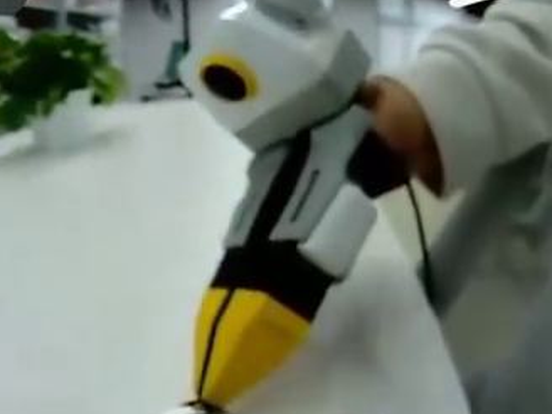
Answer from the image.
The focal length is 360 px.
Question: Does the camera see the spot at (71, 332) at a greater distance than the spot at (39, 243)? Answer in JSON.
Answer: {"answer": false}

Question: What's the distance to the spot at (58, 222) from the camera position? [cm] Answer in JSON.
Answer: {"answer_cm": 32.1}

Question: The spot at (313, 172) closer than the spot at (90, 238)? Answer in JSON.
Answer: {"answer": true}

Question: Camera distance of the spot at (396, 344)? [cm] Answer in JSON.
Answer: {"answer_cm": 19.9}

